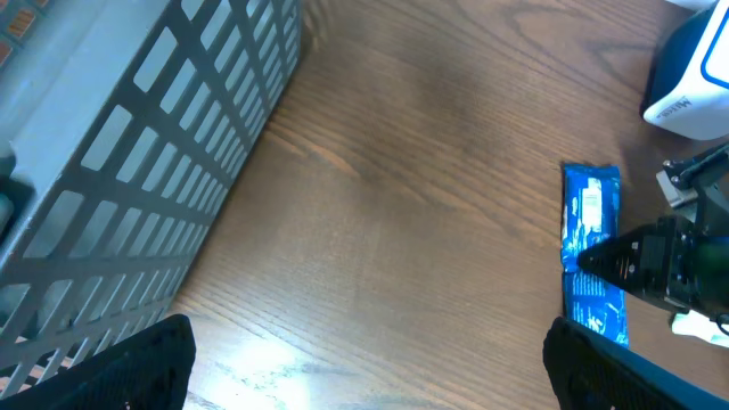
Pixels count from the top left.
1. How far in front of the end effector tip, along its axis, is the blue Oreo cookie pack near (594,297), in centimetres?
Around 22 cm forward.
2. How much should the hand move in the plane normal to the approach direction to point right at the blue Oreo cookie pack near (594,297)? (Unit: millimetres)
Move the gripper 226 mm right and 171 mm down.
